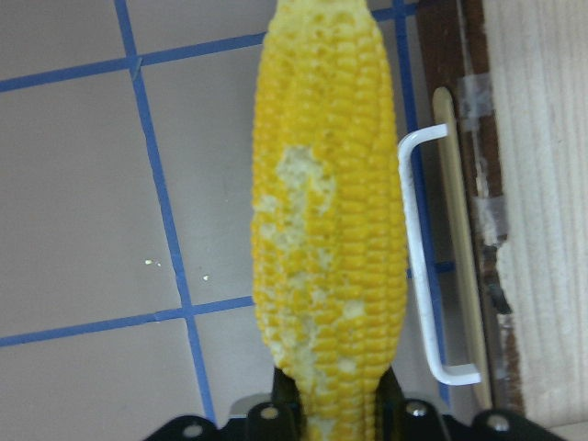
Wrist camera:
1. Which is the far one, the spot at pixel (361, 184) or the spot at pixel (465, 417)?
spot at pixel (465, 417)
2. Is the spot at pixel (493, 130) further back in the scene than the spot at pixel (566, 175)?
No.
3. Find which of the spot at pixel (462, 219) and the spot at pixel (123, 184) lies farther from the camera.
spot at pixel (123, 184)
